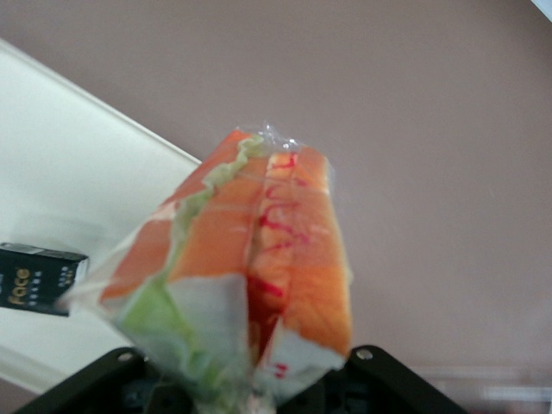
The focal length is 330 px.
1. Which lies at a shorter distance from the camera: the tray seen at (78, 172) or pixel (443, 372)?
tray seen at (78, 172)
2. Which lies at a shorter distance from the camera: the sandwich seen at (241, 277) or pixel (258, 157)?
sandwich seen at (241, 277)
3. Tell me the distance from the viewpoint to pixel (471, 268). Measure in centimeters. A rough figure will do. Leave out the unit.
39
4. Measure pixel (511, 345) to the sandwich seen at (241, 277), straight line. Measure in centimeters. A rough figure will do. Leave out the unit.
44
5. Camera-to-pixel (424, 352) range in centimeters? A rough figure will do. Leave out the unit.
38
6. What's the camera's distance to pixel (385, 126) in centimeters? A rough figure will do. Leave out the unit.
36
